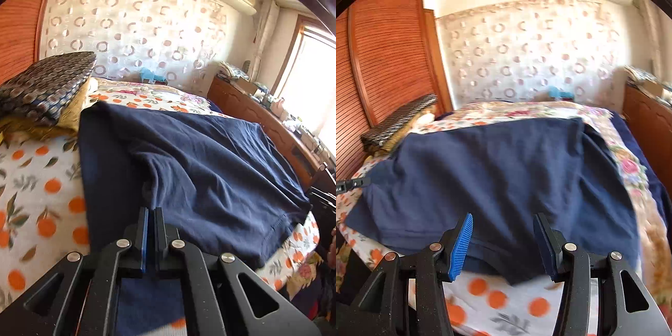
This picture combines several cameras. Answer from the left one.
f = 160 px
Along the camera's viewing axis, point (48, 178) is 6 inches out.
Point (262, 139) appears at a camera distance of 15 inches.
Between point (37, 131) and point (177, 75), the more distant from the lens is point (177, 75).
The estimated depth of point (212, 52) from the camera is 65 inches.
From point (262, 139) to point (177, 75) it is 72 inches.
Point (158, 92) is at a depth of 47 inches.
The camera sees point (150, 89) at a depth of 47 inches.
